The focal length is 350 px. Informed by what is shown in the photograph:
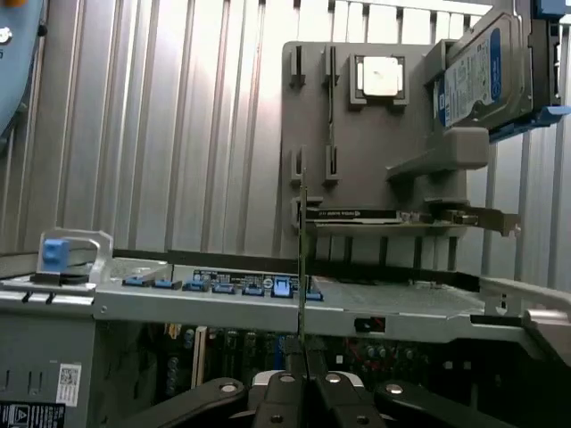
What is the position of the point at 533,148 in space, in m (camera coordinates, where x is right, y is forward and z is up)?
(0.290, 0.405, 0.081)

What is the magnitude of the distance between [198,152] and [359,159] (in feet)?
0.585

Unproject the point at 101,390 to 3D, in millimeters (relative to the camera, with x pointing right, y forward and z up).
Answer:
(-125, 237, -118)

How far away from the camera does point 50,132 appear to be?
379 millimetres

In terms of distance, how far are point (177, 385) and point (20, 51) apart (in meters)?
0.374

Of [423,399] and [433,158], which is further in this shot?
[433,158]

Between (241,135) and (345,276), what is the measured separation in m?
0.193

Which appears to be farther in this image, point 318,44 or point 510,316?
point 318,44

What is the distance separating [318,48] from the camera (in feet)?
1.283

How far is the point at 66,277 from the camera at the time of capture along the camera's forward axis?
0.745ft

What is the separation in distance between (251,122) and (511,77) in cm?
24.5

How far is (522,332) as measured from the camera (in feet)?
0.792

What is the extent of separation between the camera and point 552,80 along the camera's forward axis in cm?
24.6

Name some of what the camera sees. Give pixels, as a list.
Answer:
- ram [302,267]

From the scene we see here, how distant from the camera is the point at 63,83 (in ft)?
1.254

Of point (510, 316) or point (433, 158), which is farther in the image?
point (433, 158)

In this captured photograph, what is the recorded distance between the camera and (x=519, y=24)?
10.08 inches

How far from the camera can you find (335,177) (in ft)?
1.194
